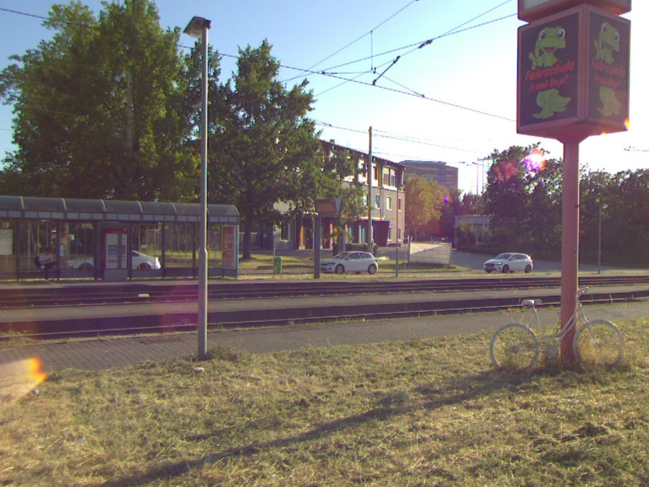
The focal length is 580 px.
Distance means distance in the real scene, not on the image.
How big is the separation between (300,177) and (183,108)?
347 inches

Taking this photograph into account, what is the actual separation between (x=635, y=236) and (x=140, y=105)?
6043cm

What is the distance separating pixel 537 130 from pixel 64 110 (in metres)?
32.1

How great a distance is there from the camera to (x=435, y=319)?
12.1m

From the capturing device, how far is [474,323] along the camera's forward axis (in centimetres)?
1164

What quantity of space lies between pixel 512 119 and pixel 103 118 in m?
33.4

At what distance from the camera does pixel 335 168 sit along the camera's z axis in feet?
159

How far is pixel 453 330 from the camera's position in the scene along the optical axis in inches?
406

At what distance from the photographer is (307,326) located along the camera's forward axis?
1074cm

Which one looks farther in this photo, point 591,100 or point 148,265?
point 148,265

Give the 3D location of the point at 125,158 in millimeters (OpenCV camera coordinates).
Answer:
(-11523, -4752, 33941)

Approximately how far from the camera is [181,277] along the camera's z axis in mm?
21957

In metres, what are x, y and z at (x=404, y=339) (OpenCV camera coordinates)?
(1.27, 1.47, 9.26)

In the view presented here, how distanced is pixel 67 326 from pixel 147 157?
25120 millimetres

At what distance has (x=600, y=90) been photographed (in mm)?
7008

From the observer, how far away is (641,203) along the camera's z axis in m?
71.4

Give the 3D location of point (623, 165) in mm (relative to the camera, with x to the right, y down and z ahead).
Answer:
(39916, -9880, 77200)

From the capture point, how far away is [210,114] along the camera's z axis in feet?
123

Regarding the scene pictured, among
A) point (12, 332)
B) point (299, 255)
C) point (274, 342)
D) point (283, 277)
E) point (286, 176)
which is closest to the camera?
point (274, 342)

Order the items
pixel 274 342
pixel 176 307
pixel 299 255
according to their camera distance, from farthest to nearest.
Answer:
pixel 299 255 > pixel 176 307 > pixel 274 342

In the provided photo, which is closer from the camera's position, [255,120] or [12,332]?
[12,332]

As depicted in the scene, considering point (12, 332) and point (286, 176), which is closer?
point (12, 332)

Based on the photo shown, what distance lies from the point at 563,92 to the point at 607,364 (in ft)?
10.6
